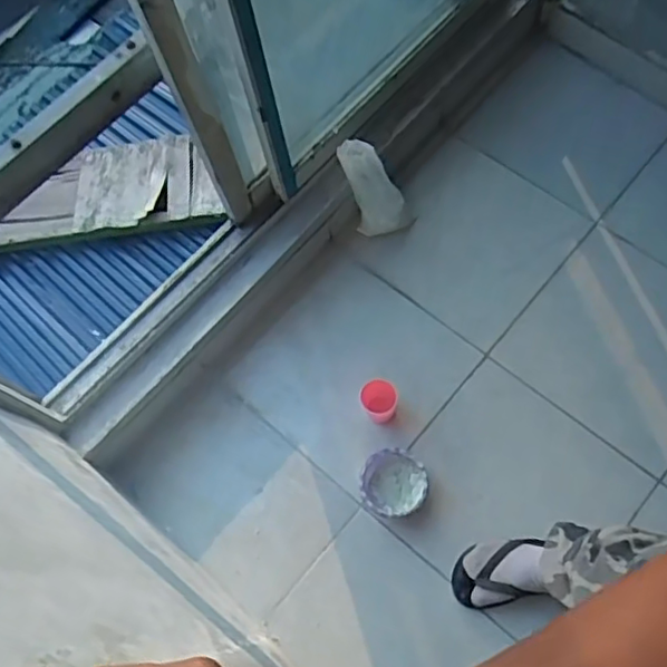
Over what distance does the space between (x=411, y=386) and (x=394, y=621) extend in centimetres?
45.5

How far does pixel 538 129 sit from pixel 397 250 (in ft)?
1.470

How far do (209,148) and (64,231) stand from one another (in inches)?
58.52

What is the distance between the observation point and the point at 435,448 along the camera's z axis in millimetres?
1340

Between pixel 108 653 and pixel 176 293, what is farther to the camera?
pixel 176 293

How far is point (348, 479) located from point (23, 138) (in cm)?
83.2

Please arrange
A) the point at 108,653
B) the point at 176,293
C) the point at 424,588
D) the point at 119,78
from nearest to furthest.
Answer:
the point at 108,653 < the point at 119,78 < the point at 424,588 < the point at 176,293

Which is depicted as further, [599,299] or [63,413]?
[599,299]

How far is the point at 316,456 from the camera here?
138.8 cm

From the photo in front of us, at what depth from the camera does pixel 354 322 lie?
58.48 inches

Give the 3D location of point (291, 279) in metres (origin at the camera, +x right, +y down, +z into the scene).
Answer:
(-0.091, -0.118, 1.486)

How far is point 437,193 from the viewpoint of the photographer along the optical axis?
1531 mm

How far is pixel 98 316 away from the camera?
2458 millimetres

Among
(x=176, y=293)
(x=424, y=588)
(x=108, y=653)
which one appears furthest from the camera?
(x=176, y=293)

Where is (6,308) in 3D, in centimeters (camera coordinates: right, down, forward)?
(-118.1, -9.1, 246.3)

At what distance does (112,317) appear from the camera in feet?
8.027

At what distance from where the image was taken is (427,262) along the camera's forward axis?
1497 millimetres

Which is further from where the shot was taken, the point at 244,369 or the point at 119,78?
the point at 244,369

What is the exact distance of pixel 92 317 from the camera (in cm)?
246.4

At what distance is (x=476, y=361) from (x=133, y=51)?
2.866 ft

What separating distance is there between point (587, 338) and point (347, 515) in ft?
2.052

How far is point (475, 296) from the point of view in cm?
147.5

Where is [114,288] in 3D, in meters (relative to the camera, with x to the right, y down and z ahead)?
(-0.800, -0.165, 2.490)
